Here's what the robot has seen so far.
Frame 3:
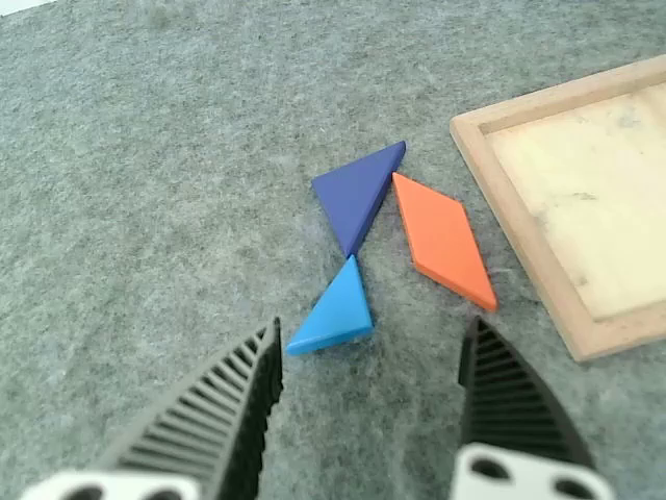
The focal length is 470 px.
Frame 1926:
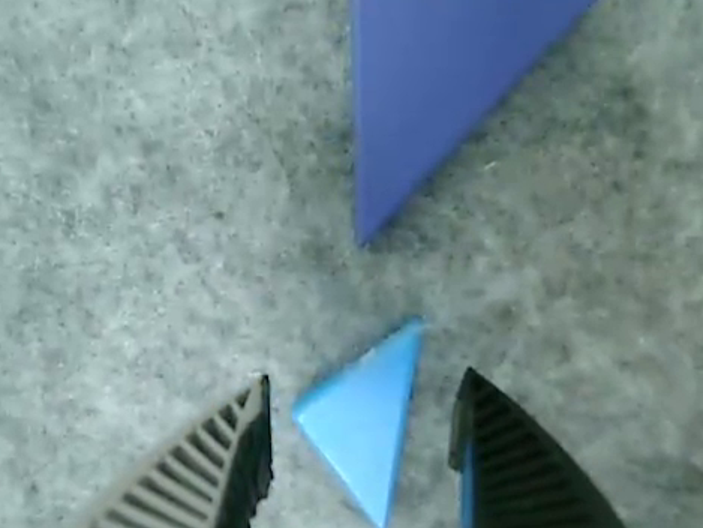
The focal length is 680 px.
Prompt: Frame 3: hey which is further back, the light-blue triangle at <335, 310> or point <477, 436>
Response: The light-blue triangle at <335, 310>

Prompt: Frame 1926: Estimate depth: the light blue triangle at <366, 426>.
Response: 0.142 meters

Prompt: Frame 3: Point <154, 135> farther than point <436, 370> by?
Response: 0.089 meters

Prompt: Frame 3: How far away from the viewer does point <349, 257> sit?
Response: 0.196 meters

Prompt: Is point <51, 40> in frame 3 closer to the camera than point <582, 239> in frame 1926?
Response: No

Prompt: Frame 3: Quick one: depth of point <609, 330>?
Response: 0.169 meters

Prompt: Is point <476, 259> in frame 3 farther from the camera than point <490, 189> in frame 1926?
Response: Yes

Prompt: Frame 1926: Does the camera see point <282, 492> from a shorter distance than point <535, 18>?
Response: No

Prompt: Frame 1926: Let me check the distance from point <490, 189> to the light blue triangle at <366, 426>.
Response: 0.057 meters

